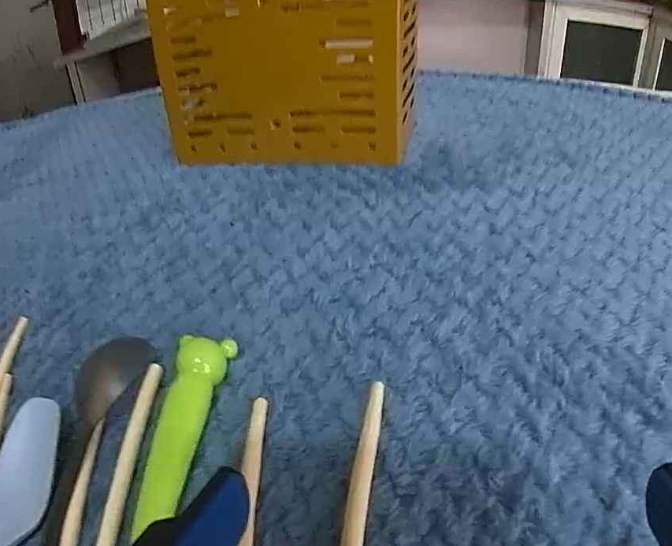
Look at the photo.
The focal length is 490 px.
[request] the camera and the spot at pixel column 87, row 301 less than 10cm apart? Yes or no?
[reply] No
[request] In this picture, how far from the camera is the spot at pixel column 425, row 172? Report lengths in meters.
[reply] 0.269m or so.
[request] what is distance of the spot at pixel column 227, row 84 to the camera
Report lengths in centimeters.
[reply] Approximately 27.1cm.
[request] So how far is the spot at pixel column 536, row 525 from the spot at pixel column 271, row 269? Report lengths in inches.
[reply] Approximately 5.9in.
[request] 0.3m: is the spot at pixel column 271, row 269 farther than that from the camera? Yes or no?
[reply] No
